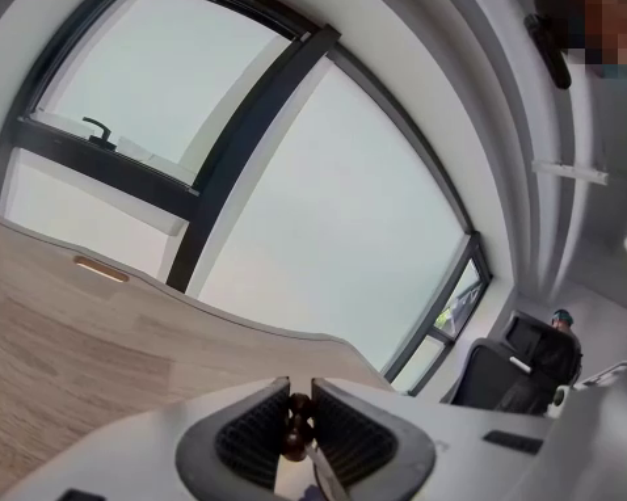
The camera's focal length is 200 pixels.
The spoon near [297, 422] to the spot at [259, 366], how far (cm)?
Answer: 23.4 centimeters
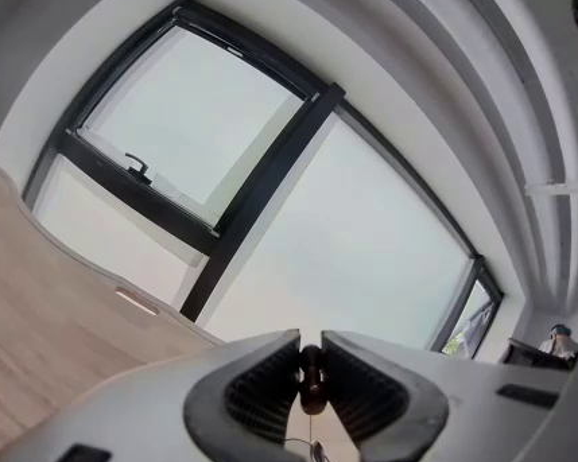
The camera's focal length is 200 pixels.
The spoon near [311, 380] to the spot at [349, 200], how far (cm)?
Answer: 98.8 centimeters
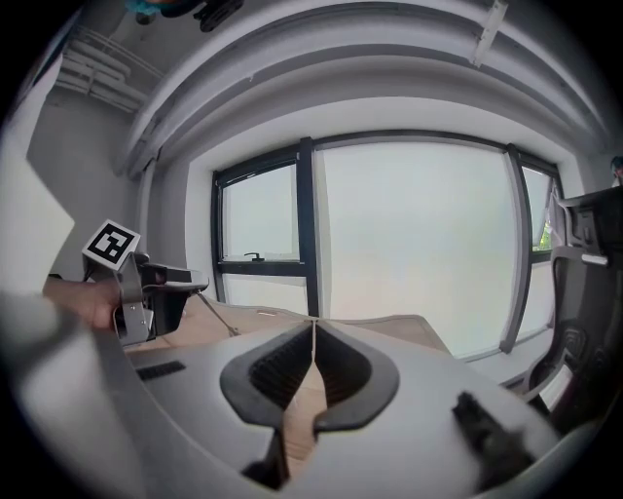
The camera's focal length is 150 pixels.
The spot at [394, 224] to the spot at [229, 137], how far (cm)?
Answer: 124.3 centimeters
